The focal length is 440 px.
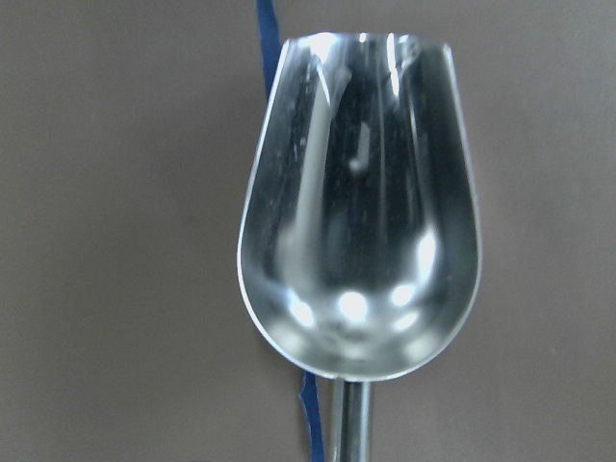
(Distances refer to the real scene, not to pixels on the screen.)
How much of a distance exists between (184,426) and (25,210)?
5.65 inches

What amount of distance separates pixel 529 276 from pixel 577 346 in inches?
1.66

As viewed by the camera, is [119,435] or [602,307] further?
[119,435]

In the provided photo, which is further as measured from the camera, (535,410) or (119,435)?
(119,435)

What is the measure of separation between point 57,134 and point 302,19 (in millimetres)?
138

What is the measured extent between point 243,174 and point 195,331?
0.283 feet

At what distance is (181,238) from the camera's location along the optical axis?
0.230 metres

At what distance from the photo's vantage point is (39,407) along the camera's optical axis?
0.810 ft

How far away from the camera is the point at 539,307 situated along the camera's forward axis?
0.710ft

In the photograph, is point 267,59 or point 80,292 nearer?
point 267,59

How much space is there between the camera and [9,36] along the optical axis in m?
0.227

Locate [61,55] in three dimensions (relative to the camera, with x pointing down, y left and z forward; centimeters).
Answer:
(-8.9, 12.6, 22.6)

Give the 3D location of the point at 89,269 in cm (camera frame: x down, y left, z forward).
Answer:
(2.1, 11.6, 23.6)

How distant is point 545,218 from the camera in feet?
0.696

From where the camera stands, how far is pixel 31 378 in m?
0.246

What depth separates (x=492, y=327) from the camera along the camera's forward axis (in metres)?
0.219

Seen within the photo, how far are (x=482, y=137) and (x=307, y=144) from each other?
0.276 ft

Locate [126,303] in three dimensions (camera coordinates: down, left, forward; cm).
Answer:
(3.9, 9.7, 23.6)

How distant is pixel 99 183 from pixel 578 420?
0.270m

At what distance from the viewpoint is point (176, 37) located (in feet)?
0.720

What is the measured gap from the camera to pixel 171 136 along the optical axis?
0.737 feet
